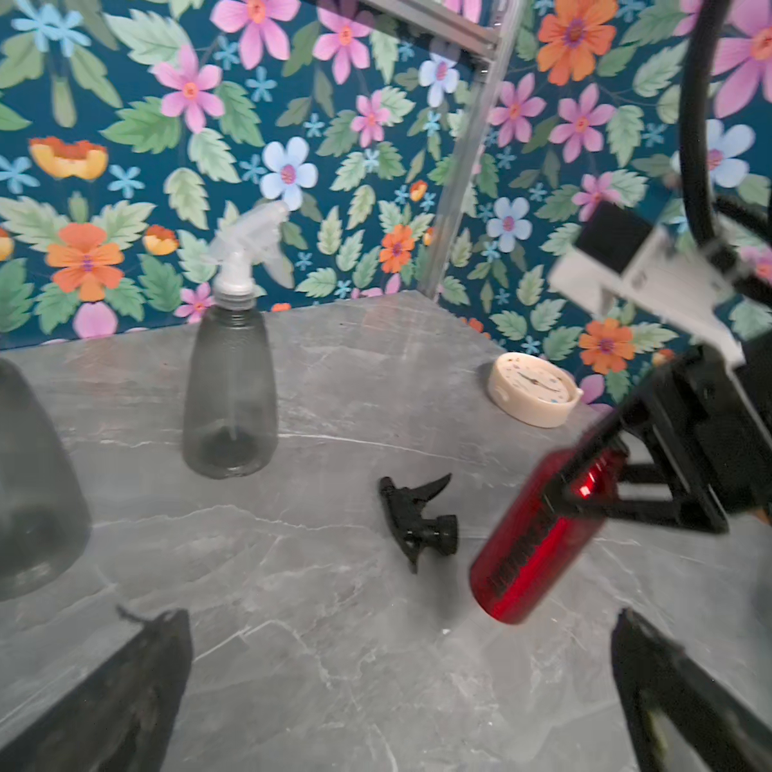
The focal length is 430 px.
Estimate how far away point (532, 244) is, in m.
0.730
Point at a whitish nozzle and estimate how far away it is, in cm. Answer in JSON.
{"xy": [244, 245], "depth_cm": 31.8}
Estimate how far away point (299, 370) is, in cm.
55.7
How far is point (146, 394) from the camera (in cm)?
44.7
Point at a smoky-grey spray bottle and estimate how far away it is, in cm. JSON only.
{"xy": [0, 510], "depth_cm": 26.4}
